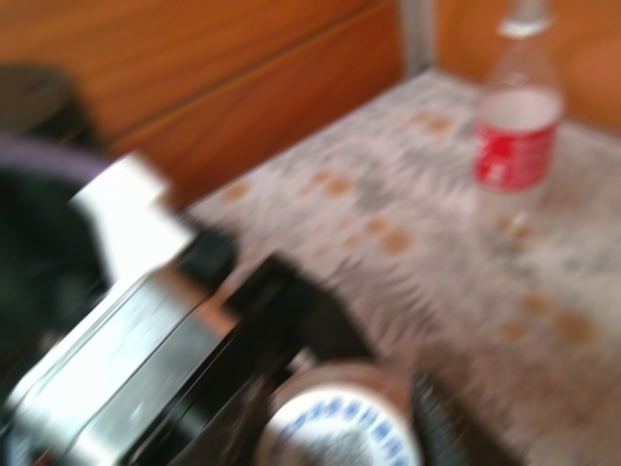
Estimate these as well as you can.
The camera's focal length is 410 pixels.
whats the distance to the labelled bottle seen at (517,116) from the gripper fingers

32.2 centimeters

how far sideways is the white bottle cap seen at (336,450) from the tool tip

0.1 centimeters left

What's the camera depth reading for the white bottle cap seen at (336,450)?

7.4 centimeters

